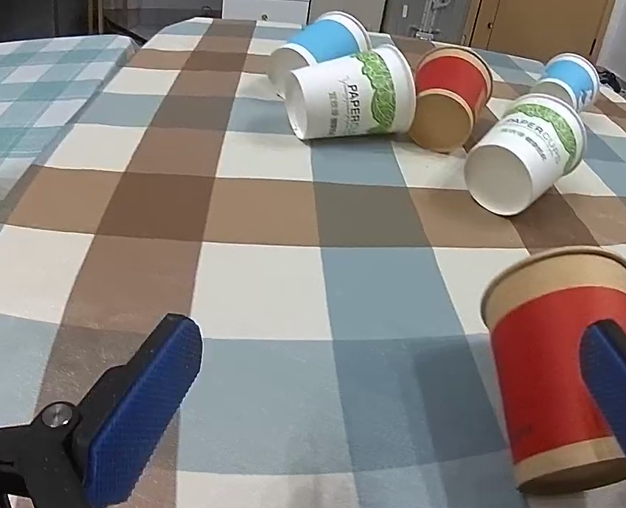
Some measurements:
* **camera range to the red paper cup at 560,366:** 14.2 centimetres.
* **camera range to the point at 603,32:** 240.0 centimetres.
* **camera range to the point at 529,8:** 227.8 centimetres.
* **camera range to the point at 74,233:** 27.1 centimetres.
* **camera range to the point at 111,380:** 8.5 centimetres.
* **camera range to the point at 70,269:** 24.9 centimetres.
